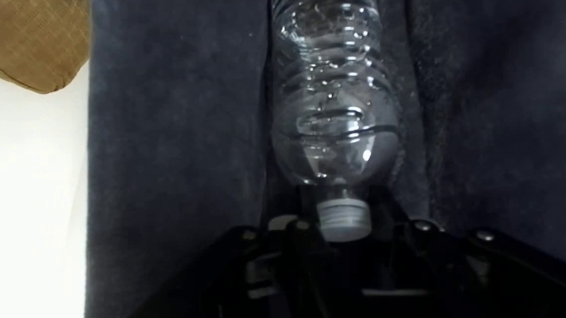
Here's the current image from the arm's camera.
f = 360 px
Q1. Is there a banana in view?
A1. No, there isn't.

Q2. distance camera the white cap located at column 343, row 220
In inches, please. Just the number.
A2. 5.9

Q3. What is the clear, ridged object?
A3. It is a plastic bottle.

Q4. Looking at this photo, what's the depth of the point at column 23, row 6? In inches, please. Just the number.
A4. 32.4

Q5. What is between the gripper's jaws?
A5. The capped neck of a clear plastic bottle is between the jaws.

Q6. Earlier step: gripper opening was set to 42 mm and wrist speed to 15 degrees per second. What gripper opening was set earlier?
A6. The gripper opening was set to 42 mm.

Q7. distance the white cap located at column 343, row 220 and the point at column 23, row 6
In inches, please. Just the number.
A7. 38.8

Q8. Which is the more faraway one, the point at column 329, row 127 or the point at column 23, row 117?
A8. point at column 23, row 117

